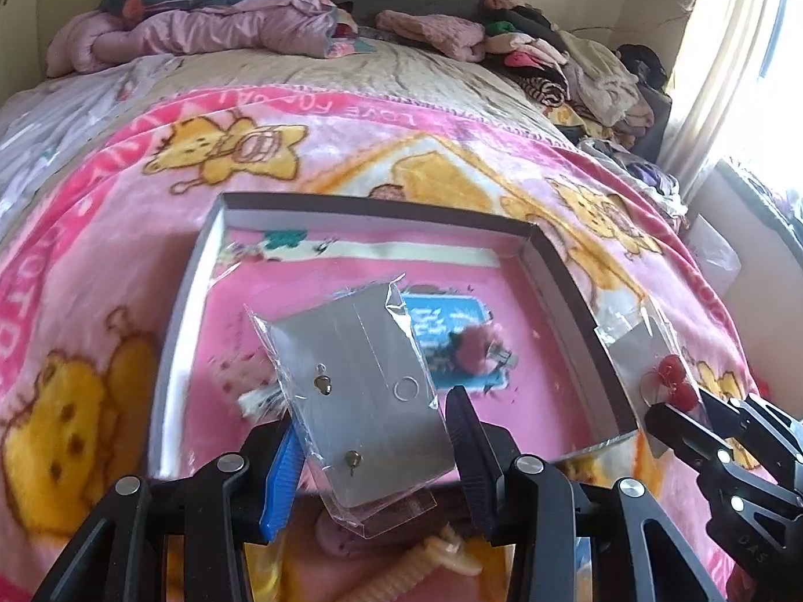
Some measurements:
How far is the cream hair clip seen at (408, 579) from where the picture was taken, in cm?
Depth: 14.2 cm.
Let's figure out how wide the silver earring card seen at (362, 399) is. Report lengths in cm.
It's about 3.9 cm across.
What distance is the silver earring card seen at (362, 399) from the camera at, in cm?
It's 9.6 cm away.
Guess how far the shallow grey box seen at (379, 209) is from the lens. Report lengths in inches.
About 12.0 in from the camera.
